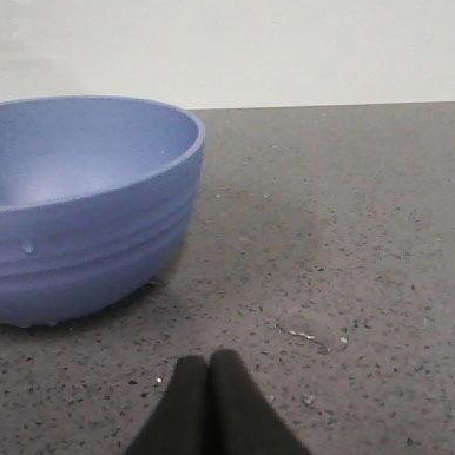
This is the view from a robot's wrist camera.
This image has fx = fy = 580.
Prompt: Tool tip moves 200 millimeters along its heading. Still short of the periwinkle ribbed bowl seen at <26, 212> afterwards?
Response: No

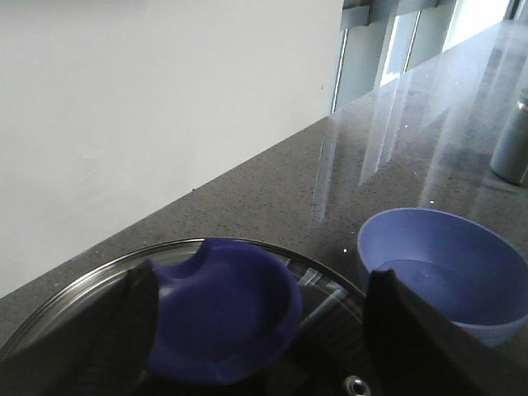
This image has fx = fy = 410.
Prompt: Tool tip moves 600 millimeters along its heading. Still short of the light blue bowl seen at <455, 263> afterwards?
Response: No

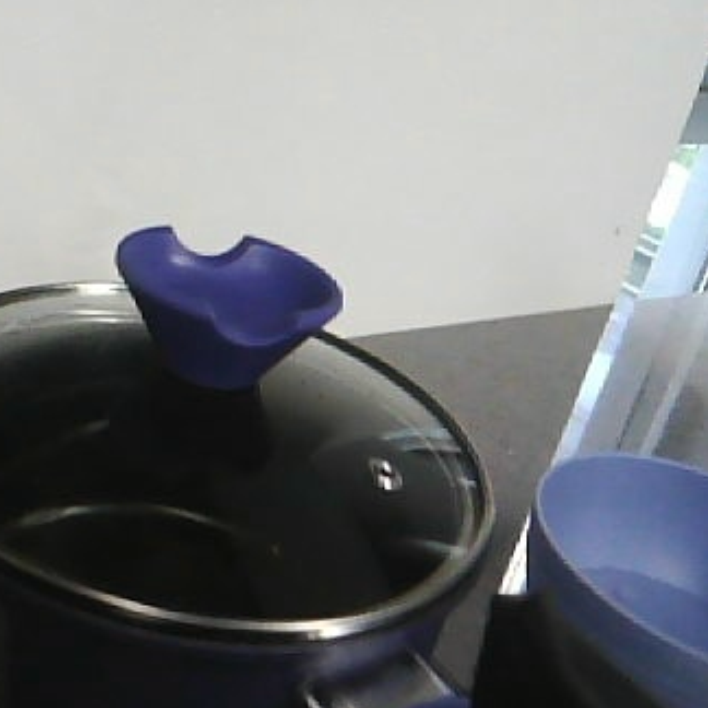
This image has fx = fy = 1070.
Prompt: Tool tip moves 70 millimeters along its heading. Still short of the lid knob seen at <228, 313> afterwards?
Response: Yes

